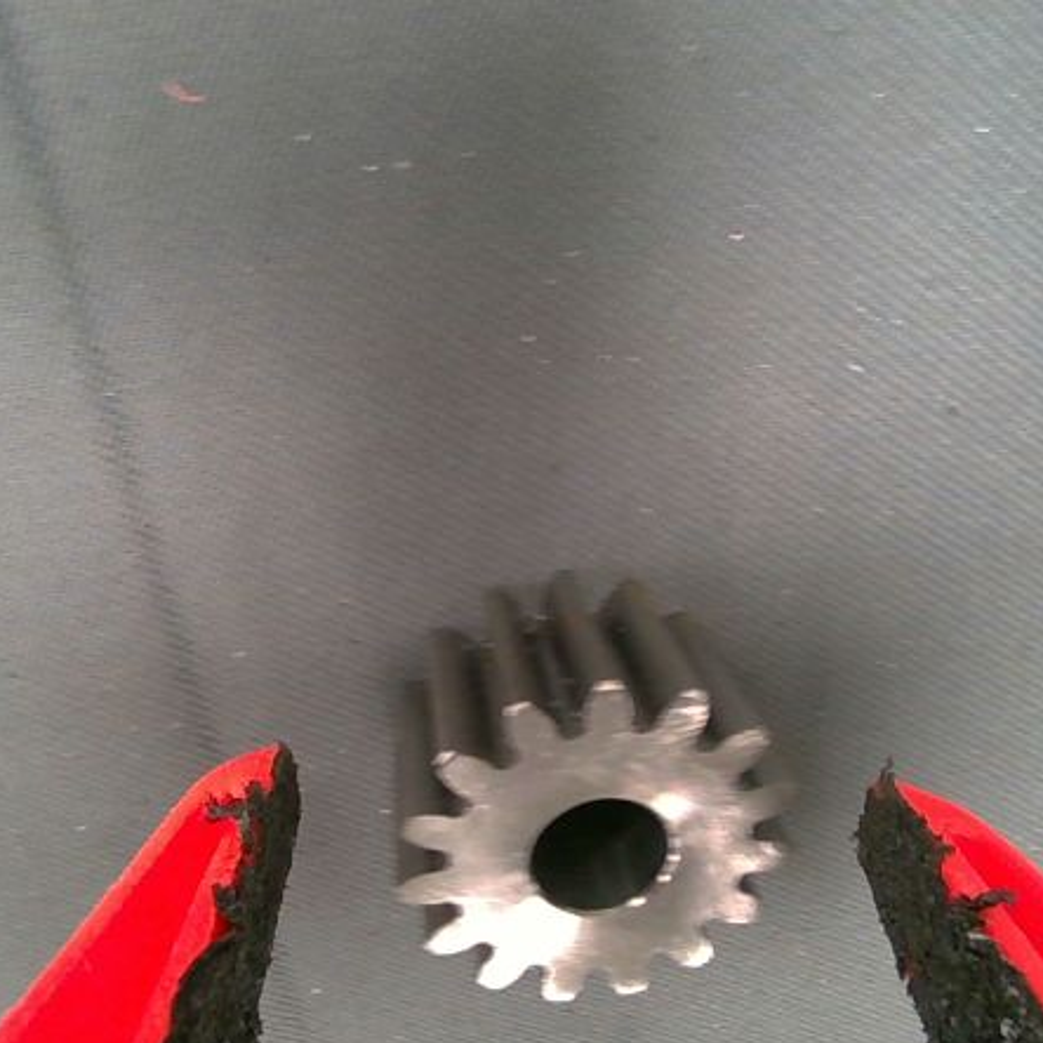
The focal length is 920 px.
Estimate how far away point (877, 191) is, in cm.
9.5
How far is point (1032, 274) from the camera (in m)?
0.101
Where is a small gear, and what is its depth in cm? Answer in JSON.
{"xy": [599, 742], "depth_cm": 8.6}
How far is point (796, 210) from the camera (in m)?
0.095
